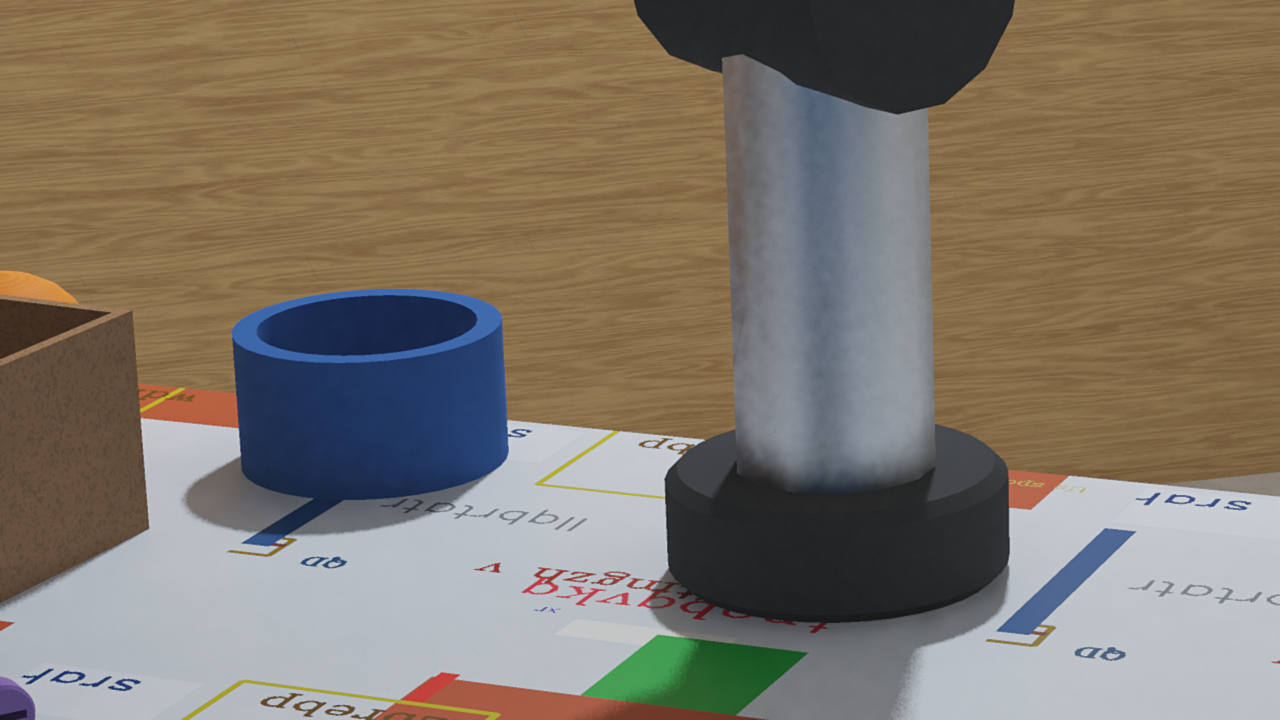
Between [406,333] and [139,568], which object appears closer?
[139,568]

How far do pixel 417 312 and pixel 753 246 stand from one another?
0.763 feet

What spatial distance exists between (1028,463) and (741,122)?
3139 mm

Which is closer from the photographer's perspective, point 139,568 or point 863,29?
point 863,29

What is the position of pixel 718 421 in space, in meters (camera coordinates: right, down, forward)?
(0.081, 0.064, 4.255)

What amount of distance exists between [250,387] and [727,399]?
2.872 meters

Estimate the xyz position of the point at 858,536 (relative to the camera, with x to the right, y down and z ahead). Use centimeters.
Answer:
(6.5, 5.3, 123.0)

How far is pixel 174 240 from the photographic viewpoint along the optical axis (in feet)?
13.390

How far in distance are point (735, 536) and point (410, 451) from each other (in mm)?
171

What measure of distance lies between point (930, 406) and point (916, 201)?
67mm

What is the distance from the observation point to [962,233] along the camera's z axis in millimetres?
4257

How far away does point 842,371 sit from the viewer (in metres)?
1.239

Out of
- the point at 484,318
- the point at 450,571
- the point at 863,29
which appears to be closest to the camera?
the point at 863,29

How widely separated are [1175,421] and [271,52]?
1052 millimetres

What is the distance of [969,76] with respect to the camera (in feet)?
4.007

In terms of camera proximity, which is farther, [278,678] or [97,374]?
[97,374]

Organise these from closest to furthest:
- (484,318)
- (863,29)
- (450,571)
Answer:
1. (863,29)
2. (450,571)
3. (484,318)

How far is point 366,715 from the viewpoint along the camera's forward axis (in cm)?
118.3

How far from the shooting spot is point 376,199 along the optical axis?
4114mm

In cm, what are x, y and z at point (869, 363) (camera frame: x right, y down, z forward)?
(6.9, 0.1, 124.0)

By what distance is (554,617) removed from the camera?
1.257 metres

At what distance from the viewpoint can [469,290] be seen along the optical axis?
416.0 centimetres

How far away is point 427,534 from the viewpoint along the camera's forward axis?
133.8 cm
